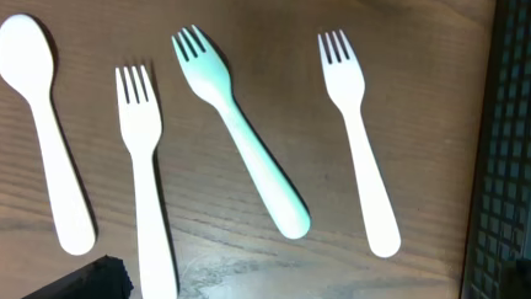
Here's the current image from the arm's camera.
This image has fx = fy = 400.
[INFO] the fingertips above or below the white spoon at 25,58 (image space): below
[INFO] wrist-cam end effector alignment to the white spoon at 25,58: left by 18.4 centimetres; up by 0.7 centimetres
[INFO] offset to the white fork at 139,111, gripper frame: left by 11.2 centimetres; down by 2.7 centimetres; forward by 17.2 centimetres
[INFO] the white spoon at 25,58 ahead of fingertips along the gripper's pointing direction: 18.0 centimetres
